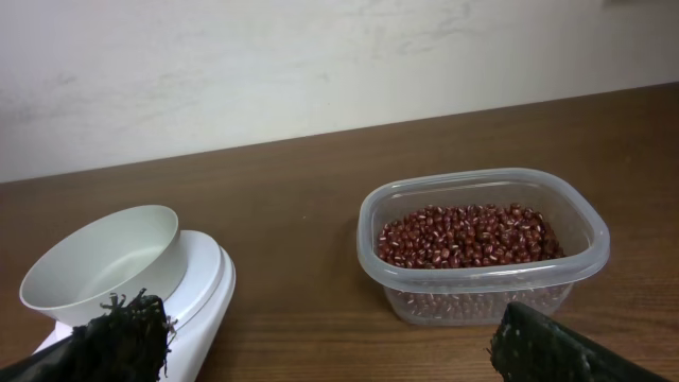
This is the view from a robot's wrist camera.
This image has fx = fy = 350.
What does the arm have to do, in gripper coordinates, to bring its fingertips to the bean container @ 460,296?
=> In the end effector's own frame, reaching the bean container @ 460,296 takes a move of 0.079 meters to the right, 0.082 meters down and 0.101 meters forward.
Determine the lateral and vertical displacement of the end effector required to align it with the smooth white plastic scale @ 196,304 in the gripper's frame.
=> The alignment correction needed for the smooth white plastic scale @ 196,304 in the tool frame is 0.114 meters to the left and 0.127 meters down.
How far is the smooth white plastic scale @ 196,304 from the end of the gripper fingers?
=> It's 0.221 meters.
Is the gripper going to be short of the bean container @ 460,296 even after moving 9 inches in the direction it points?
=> no
